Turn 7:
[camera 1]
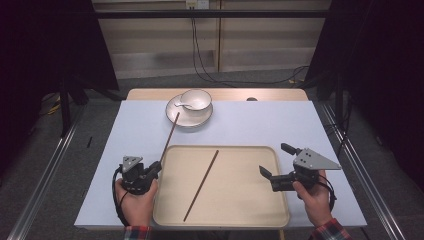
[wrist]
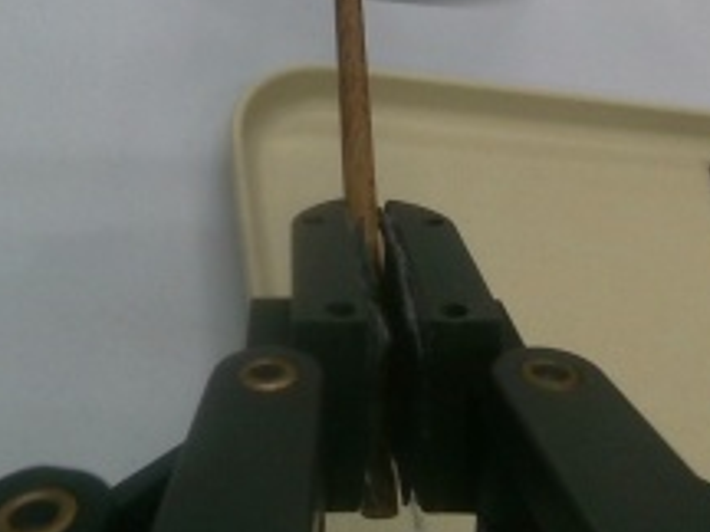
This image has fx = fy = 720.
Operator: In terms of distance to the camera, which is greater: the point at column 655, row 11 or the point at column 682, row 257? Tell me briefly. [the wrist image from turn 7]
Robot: The point at column 655, row 11, I'd say.
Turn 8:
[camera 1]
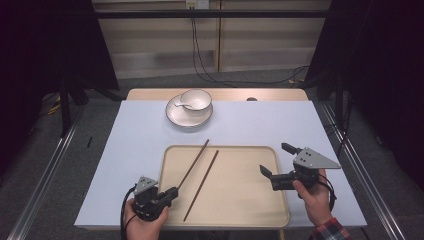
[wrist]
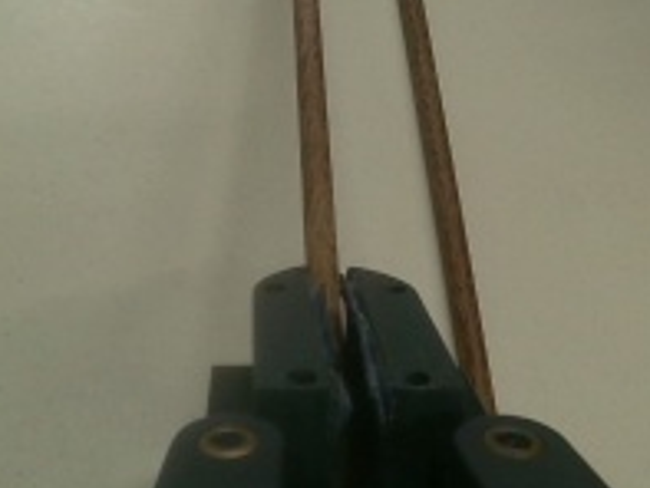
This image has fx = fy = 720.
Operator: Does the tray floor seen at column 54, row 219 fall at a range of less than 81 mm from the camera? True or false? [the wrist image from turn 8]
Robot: false
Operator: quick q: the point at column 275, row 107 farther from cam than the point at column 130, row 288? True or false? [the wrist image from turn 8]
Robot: true
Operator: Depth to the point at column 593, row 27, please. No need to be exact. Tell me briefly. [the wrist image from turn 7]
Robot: It's about 306 mm away.
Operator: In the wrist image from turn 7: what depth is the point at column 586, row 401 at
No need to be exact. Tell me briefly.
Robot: I'd say 71 mm.
